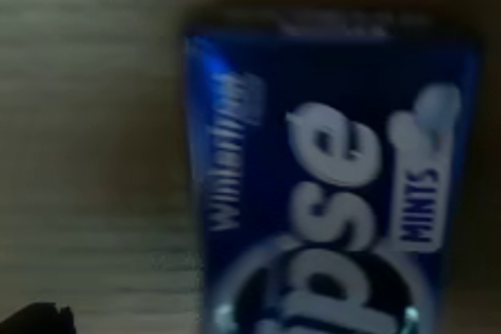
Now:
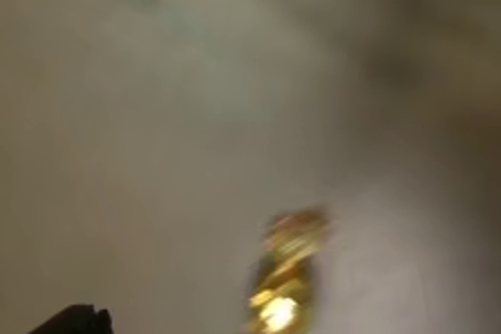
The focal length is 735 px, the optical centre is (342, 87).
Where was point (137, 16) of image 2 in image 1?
out of view
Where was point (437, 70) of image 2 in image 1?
out of view
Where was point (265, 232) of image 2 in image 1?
out of view
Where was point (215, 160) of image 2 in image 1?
out of view
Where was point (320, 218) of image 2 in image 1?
out of view
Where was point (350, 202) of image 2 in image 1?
out of view
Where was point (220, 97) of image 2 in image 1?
out of view
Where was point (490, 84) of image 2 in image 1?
out of view
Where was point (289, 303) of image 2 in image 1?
out of view
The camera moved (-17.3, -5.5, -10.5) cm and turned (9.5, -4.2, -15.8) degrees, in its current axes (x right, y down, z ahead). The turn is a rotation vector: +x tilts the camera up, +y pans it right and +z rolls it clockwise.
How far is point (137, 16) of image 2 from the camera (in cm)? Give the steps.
Match in image 1: out of view, so can't triangulate
Depth ≈ 22.6 cm
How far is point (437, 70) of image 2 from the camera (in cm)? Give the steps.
Match in image 1: out of view, so can't triangulate
Depth ≈ 22.2 cm
